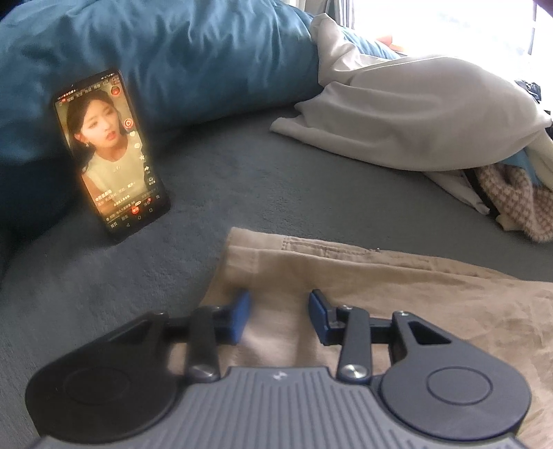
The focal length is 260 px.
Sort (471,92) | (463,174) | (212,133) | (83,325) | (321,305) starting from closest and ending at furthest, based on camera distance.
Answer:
(321,305) → (83,325) → (471,92) → (463,174) → (212,133)

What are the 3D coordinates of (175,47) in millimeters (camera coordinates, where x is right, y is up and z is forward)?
(-110, 207, 207)

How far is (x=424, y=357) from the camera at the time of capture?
58 mm

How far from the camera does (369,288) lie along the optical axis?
0.161 m

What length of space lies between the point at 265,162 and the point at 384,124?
0.149m

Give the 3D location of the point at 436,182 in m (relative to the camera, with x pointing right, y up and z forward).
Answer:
(0.202, 0.072, 0.280)

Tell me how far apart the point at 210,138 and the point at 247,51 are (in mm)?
130

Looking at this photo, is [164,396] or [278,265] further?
[278,265]

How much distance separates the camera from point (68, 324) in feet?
0.467

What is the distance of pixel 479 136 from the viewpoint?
211 millimetres

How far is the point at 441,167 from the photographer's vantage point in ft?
0.846

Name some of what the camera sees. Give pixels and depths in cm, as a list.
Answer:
- teal quilt (166, 51): 20.4 cm
- grey-blue sheet (225, 180): 26.0 cm

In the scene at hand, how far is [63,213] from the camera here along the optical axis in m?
0.215

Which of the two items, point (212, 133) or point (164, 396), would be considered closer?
point (164, 396)

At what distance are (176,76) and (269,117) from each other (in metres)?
0.172

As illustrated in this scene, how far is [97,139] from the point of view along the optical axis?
17.0cm

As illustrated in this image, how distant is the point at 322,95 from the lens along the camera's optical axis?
12.86 inches

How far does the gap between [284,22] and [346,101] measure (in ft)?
0.650
